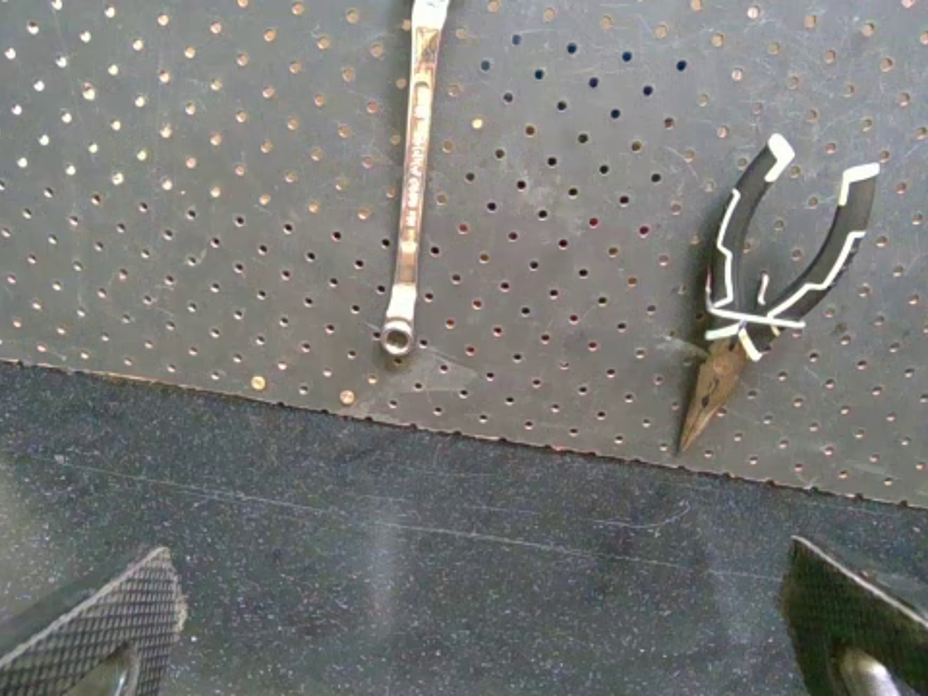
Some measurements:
To center the gripper on the black perforated pegboard at 151,194, go left or right? -> Left.
To center the gripper on the long silver combination wrench at 408,194, go left or right? -> Left.
The black perforated pegboard at 151,194: still ahead of the fingertips after they advance 50 centimetres in the direction they face? Return a boolean. -> False
What's the vertical misalignment between the gripper heading and the long silver combination wrench at 408,194, seen in the wrist cam? -> Up 0.4 centimetres.
Tell me whether the jaws would still fall short of the long silver combination wrench at 408,194 once pushed 10 centimetres along their axis. Return a boolean. -> True
